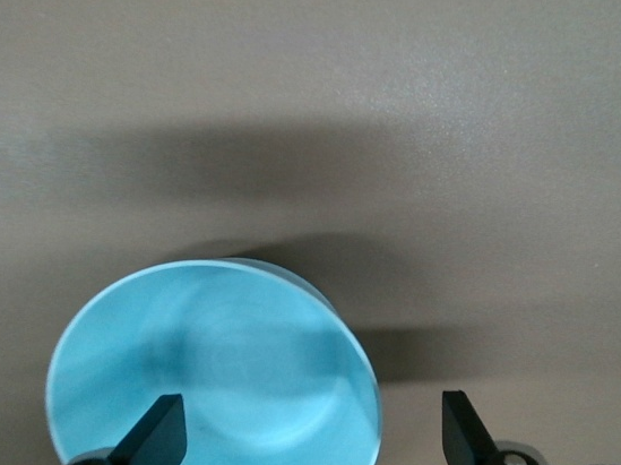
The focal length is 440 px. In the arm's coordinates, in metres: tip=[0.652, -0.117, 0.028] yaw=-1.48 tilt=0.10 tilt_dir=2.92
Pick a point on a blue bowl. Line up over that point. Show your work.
Blue bowl: pixel (235, 335)
Spot straight below the gripper: (320, 361)
Error right in the image ~ -0.038 m
Error up in the image ~ 0.012 m
Image right, in the arm's axes = (cos(yaw), sin(yaw)) = (cos(-1.48), sin(-1.48)) = (0.091, -0.996)
Image up, in the arm's axes = (-sin(yaw), cos(yaw)) = (0.996, 0.091)
Move = error right * image right + error up * image up = -0.038 * (0.091, -0.996) + 0.012 * (0.996, 0.091) = (0.008, 0.039) m
Target = tip + move = (0.652, -0.117) + (0.008, 0.039) = (0.660, -0.078) m
Length of the move = sqrt(0.008**2 + 0.039**2) = 0.040 m
Lined up to begin with (within 0.02 m)? 0.040 >= 0.02, so no
